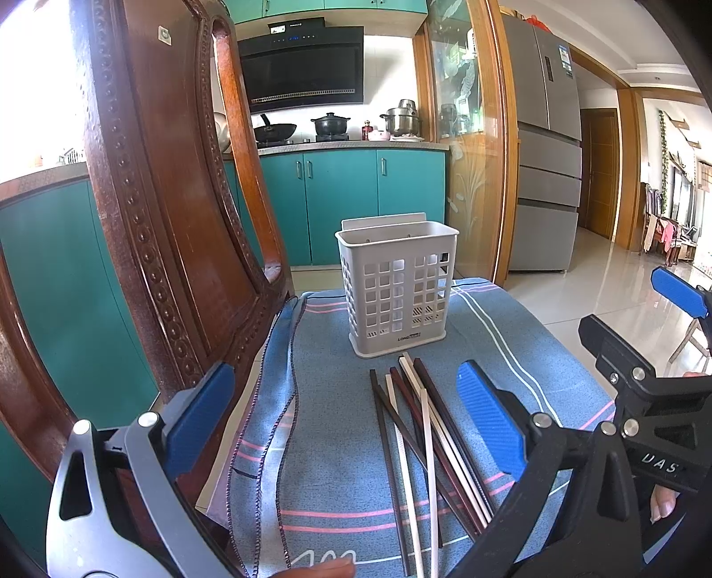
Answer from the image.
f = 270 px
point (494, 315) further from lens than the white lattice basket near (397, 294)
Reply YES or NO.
YES
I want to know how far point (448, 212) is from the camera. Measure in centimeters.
It's about 155.3 cm away.
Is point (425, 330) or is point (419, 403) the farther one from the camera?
I think point (425, 330).
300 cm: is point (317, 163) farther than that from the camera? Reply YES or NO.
NO
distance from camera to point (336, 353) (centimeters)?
I'd say 34.9 cm.
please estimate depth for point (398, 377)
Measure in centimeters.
Maybe 29.3 cm.
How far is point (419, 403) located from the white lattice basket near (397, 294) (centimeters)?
The distance is about 12.9 cm.
